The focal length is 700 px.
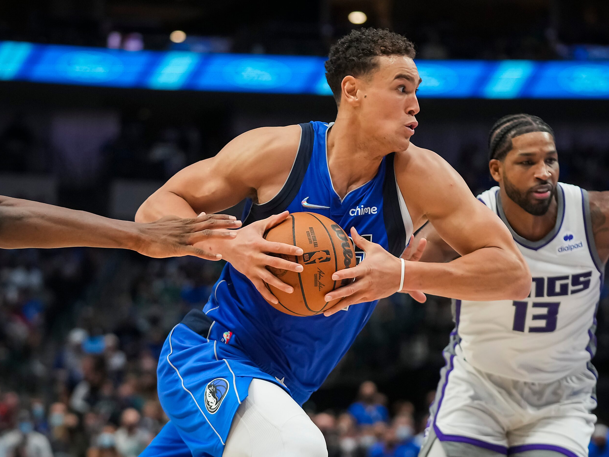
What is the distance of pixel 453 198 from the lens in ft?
10.2

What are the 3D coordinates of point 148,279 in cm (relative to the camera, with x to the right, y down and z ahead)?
(-331, 109, 1492)

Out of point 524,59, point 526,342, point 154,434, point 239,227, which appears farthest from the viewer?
point 524,59

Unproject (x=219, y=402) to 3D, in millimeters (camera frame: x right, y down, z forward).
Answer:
(-344, 706, 2852)

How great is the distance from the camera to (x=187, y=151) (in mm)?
18257

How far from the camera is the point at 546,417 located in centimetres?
372

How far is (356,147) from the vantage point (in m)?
3.26

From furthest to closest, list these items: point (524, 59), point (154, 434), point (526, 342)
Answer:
point (524, 59), point (154, 434), point (526, 342)

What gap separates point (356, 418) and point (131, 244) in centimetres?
806

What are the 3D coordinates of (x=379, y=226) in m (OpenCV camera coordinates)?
(0.34, -0.01, 3.21)

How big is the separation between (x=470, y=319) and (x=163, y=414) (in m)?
6.42

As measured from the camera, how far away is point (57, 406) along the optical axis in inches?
393

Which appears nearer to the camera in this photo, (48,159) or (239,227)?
(239,227)

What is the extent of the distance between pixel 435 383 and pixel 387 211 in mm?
9888

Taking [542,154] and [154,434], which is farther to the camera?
[154,434]

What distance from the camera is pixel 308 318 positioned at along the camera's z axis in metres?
3.15

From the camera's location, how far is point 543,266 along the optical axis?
382 cm

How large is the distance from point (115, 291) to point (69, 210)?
1269 centimetres

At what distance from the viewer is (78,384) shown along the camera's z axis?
438 inches

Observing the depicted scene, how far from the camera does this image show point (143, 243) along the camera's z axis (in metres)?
2.75

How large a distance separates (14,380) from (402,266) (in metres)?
10.9

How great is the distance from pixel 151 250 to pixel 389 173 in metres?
1.17
